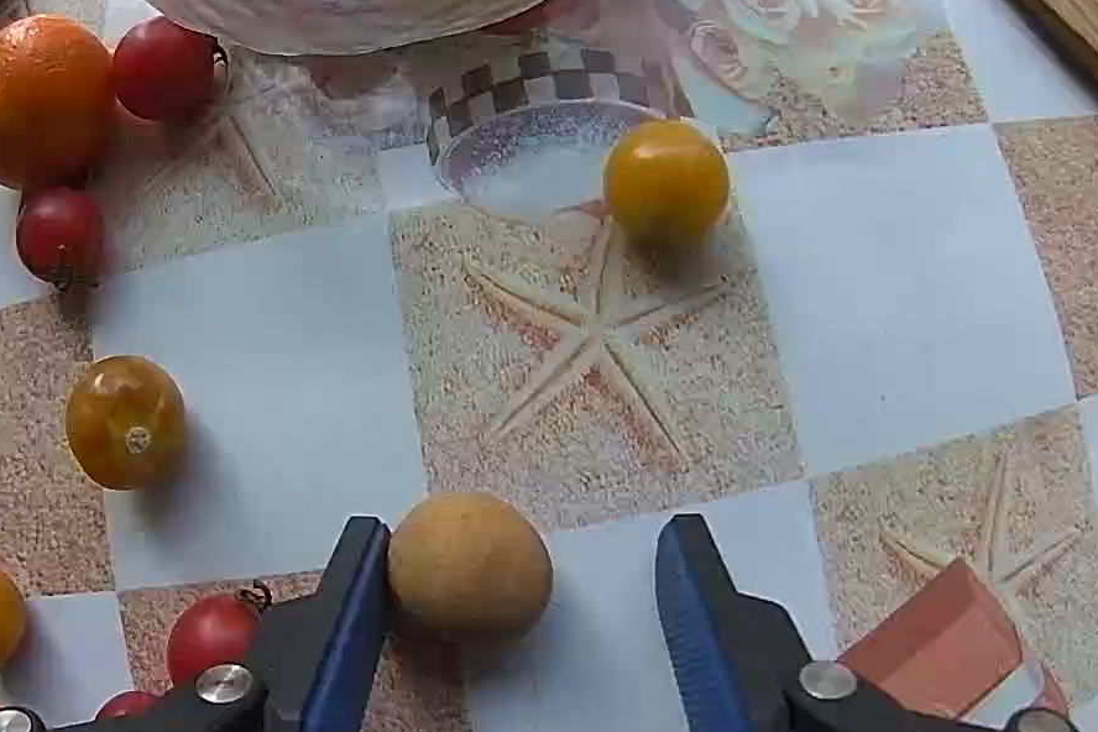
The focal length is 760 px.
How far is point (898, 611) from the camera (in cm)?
12.2
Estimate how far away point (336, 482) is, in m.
0.13
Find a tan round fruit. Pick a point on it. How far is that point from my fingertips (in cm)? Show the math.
Where the fingertips would meet: pixel (528, 557), depth ≈ 12.9 cm
Tan round fruit: pixel (468, 565), depth ≈ 10.8 cm
Ahead = object depth − fingertip depth = 10.8 − 12.9 = -2.1 cm
Right of the fingertips ≈ -0.9 cm
Down from the fingertips ≈ -0.5 cm
Total distance = √(ahead² + right² + down²) = √((-2.1)² + (-0.9)² + (-0.5)²) = 2.3 cm
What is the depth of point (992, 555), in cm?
12.3
